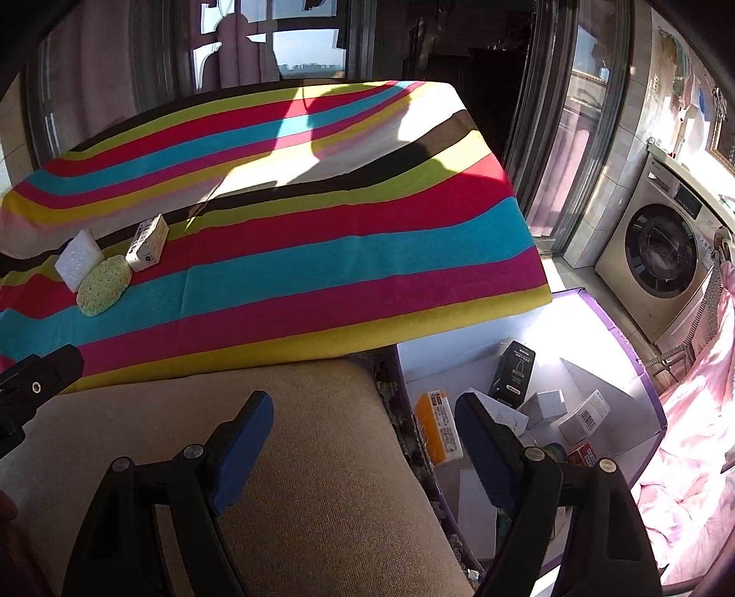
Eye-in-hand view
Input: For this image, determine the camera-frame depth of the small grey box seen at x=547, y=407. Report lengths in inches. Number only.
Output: 10.7
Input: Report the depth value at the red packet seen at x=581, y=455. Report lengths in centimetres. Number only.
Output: 22.9
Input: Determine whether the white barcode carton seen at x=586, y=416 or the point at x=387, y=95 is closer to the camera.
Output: white barcode carton seen at x=586, y=416
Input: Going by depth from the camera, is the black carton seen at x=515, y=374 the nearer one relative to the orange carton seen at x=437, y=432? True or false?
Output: False.
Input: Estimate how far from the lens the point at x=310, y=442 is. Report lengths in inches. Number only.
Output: 5.7
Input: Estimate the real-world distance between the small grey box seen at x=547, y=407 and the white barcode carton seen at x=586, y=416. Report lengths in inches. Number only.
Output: 2.7
